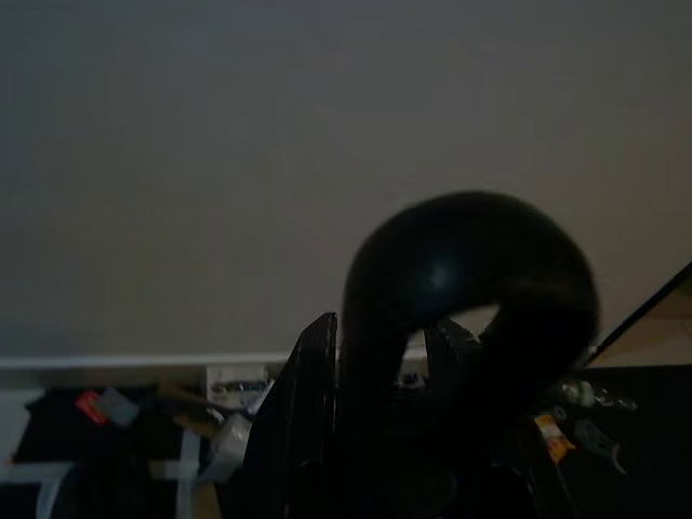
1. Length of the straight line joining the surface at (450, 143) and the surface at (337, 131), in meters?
0.132
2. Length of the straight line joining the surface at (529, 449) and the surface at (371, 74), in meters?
0.424
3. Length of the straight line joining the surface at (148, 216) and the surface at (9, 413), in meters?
0.466
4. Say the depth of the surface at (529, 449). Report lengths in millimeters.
68
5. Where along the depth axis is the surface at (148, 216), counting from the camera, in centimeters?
51.7
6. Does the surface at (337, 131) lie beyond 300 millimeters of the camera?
yes
